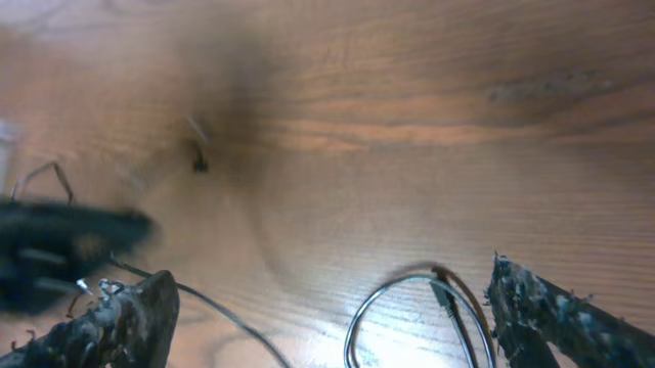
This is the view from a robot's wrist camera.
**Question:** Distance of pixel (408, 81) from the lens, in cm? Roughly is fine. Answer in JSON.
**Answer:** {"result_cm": 30}

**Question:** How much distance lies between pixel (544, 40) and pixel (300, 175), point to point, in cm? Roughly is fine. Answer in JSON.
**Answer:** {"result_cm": 24}

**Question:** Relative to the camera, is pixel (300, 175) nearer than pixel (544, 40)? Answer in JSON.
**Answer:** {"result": false}

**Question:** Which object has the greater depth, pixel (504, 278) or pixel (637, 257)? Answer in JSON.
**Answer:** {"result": "pixel (637, 257)"}

